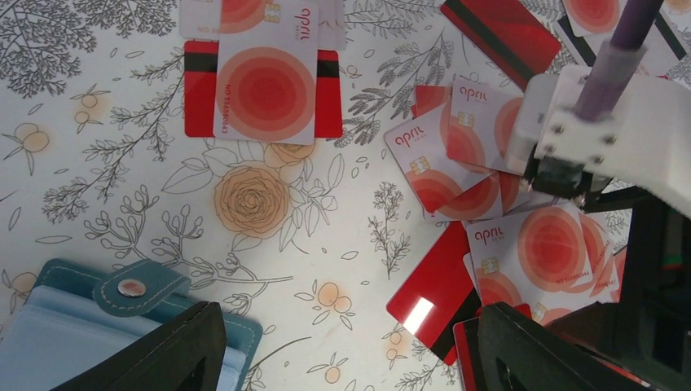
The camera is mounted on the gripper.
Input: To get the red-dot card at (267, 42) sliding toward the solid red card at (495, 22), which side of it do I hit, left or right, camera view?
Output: left
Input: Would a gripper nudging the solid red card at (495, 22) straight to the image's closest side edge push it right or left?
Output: right
